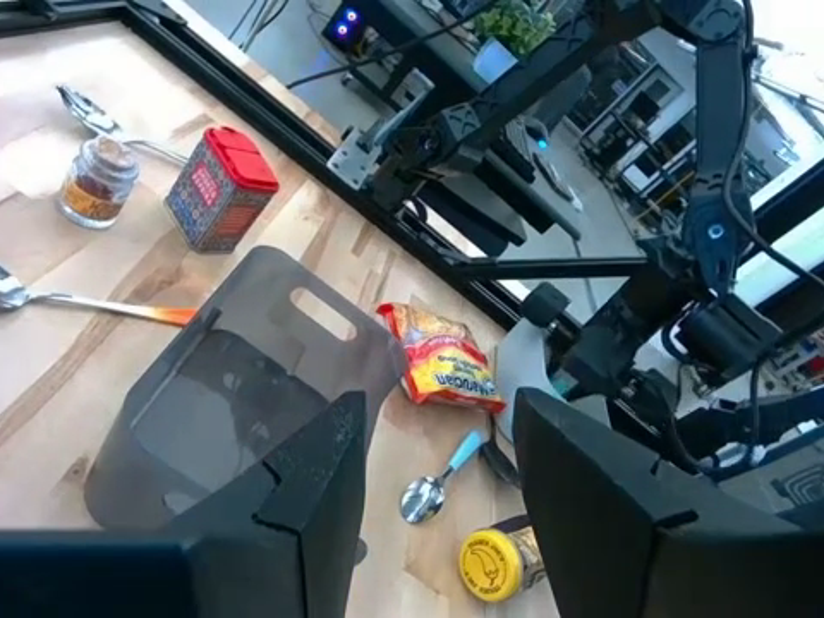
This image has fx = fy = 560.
Query: How far away is the grey bin at (256,368) from the hand's fingertips? A rough figure will do.
Result: Around 33 centimetres
Query: Across and up/down, how far is the small spice jar at (103,172) from where the TCP is pointing? A rough figure will do.
Result: 21 centimetres to the left / 2 centimetres up
Query: Along the gripper's pointing direction, would the small spice jar at (103,172) lie beyond a 70 centimetres advance? (Y/N)
Result: N
